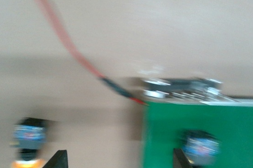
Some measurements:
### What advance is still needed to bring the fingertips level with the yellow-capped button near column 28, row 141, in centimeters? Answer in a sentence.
The approach-axis offset between the TCP and the yellow-capped button near column 28, row 141 is 10.3 centimeters.

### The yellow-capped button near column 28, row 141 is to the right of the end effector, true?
Nope.

